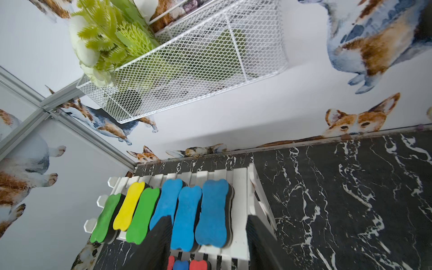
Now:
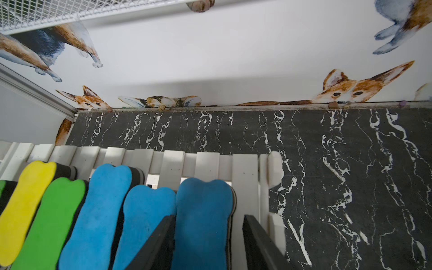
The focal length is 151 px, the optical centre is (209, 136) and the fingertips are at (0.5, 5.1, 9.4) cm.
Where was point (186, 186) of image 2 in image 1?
[206, 183]
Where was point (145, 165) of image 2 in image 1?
[187, 181]
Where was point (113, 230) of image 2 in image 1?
[174, 208]
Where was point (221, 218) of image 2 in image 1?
[222, 195]
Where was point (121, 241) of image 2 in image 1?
[177, 212]
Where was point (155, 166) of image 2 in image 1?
[192, 181]
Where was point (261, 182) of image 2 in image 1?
[247, 181]
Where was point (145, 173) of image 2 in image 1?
[187, 184]
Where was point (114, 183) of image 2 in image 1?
[174, 187]
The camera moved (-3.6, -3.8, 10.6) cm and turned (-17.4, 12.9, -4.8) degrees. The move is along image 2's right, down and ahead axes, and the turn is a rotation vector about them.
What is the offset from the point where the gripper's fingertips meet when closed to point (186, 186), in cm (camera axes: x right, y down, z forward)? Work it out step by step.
Same point in image 1: (206, 183)
Lens distortion: small
Without the rotation = (206, 183) rotated by (17.4, -12.9, 4.8) degrees = (170, 134)
Parallax in y = 134 - 186 = -52 px
Pixels from centre = 134 - 136 = -2 px
Depth = (focal length · move down - pixels from centre · move ahead) / parallax = (151 · (-3.8) - (-2) · 10.6) / (-52) = (-573.8 - (-21.2)) / (-52) = -552.6 / (-52) = 10.6 cm
Right of the camera ≈ -1.6 cm
Down from the camera ≈ 3.2 cm
From the fingertips = (right, down, depth) - fingertips = (-1.6, 3.2, 10.6) - (0.5, 5.1, 9.4) = (-2.1, -1.9, 1.2) cm
Between the fingers? no
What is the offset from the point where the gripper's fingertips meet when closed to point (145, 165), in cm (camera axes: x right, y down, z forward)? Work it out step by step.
Same point in image 1: (187, 181)
Lens distortion: small, but non-square pixels can throw off triangulation
Depth ≈ 13.9 cm
Right of the camera ≈ -5.8 cm
Down from the camera ≈ 2.5 cm
From the fingertips = (right, down, depth) - fingertips = (-5.8, 2.5, 13.9) - (0.5, 5.1, 9.4) = (-6.3, -2.6, 4.5) cm
Between the fingers? no
